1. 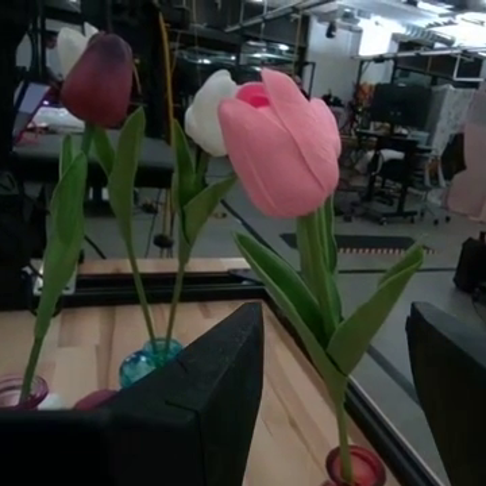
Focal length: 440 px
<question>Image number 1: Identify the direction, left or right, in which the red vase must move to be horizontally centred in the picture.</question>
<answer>Left</answer>
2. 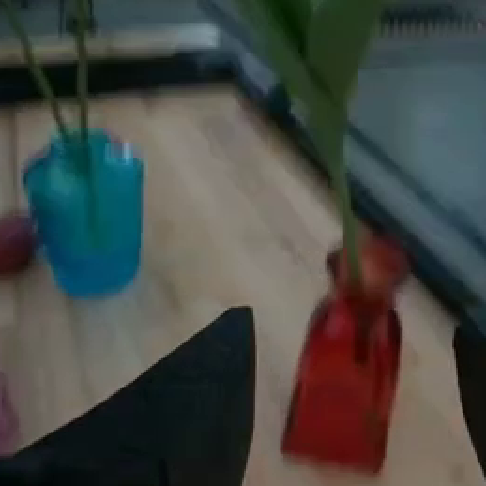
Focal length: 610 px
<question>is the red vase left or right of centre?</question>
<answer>Right</answer>
